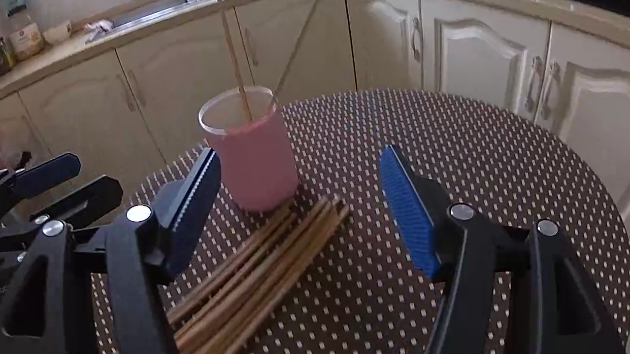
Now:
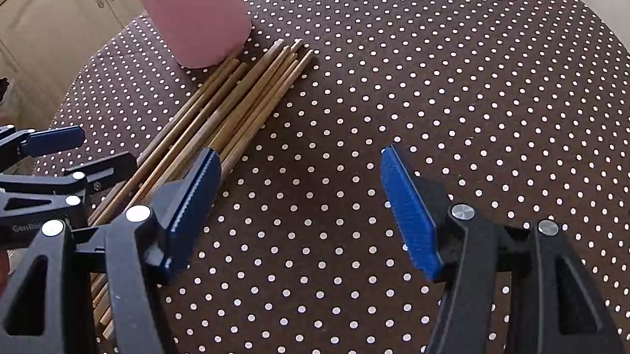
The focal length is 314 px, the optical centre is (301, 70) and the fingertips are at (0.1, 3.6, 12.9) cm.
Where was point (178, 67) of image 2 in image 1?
[236, 207]
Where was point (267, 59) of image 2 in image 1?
[314, 212]
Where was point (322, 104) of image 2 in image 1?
[356, 248]
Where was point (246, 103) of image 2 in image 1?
[300, 245]
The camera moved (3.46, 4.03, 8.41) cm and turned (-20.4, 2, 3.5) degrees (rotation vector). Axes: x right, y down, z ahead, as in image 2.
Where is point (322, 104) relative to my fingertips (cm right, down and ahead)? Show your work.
Same point in image 1: (356, 248)
Lens distortion: too large to triangulate
Depth by eye ~ 21.6 cm
Right of the camera = (x - centre x) * depth / focal length = (322 - 301) * 21.6 / 314 = 1.4 cm
Down from the camera = (y - centre y) * depth / focal length = (104 - 70) * 21.6 / 314 = 2.3 cm
From the fingertips = (right, down, depth) - fingertips = (1.4, 2.3, 21.6) - (0.1, 3.6, 12.9) = (1.3, -1.3, 8.7) cm
Would the fingertips close on that exact spot? no
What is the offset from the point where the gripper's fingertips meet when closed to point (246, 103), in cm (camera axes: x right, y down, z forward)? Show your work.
Same point in image 1: (300, 245)
Lens distortion: large, but it has little effect on this depth
Corrected for the turn = (300, 245) rotated by (20.4, -2, -3.5) degrees = (296, 118)
Shift in x = 296 - 246 = 50 px
Pixels from centre = 296 - 301 = -5 px
Depth = (focal length * move right - pixels from centre * move ahead) / shift = (314 * 3.46 - (-5) * 8.41) / 50 = (1086.44 - (-42.05)) / 50 = 1128.49 / 50 = 22.6 cm
Right of the camera = (x - centre x) * depth / focal length = (246 - 301) * 22.6 / 314 = -4.0 cm
Down from the camera = (y - centre y) * depth / focal length = (103 - 70) * 22.6 / 314 = 2.4 cm
From the fingertips = (right, down, depth) - fingertips = (-4.0, 2.4, 22.6) - (0.1, 3.6, 12.9) = (-4.1, -1.2, 9.7) cm
Would the fingertips close on that exact spot? no
